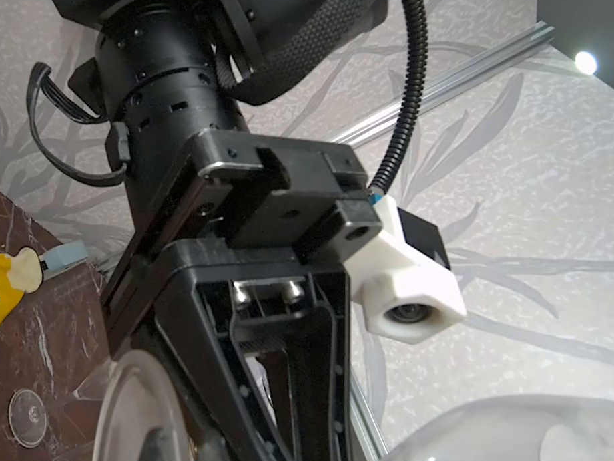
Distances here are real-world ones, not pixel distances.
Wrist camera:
the spot at x=310, y=206 / the spot at x=432, y=2 distance:
76.2 cm
the spot at x=310, y=206 depth value:
14.6 cm
spatial distance the spot at x=552, y=194 to the spot at x=516, y=18:
30.9 cm
Distance (the spot at x=267, y=8, the spot at x=600, y=364):
66.2 cm
the spot at x=600, y=364 z distance from camera:
68.6 cm
the spot at x=516, y=18 distance from viewpoint:
89.2 cm
distance from camera to the spot at x=432, y=2:
79.7 cm
